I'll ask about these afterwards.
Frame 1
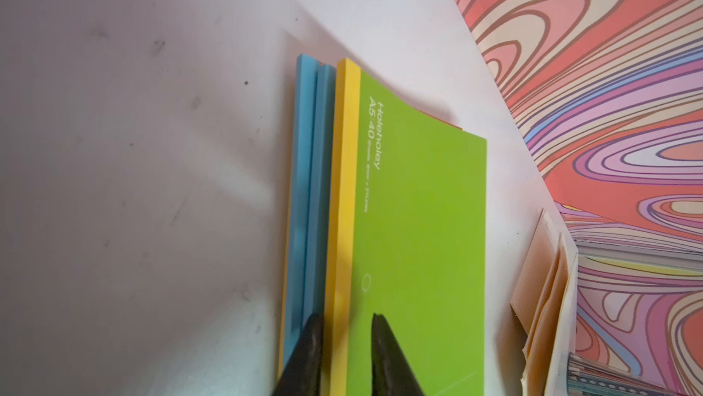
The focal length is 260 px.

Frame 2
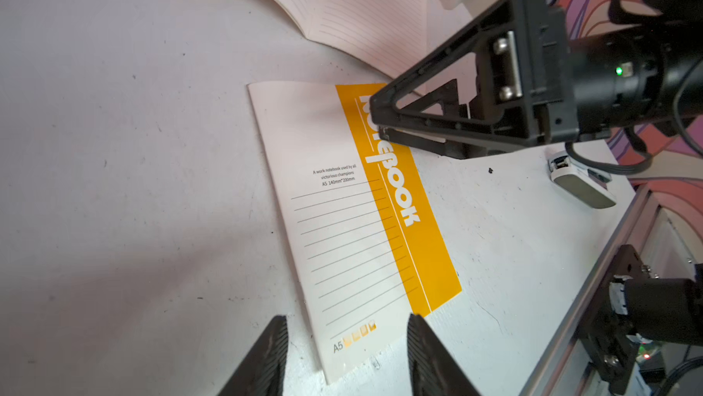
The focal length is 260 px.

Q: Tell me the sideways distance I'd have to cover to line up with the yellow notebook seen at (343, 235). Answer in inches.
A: 0.1in left or so.
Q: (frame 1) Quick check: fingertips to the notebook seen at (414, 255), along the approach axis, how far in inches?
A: About 1.6in.
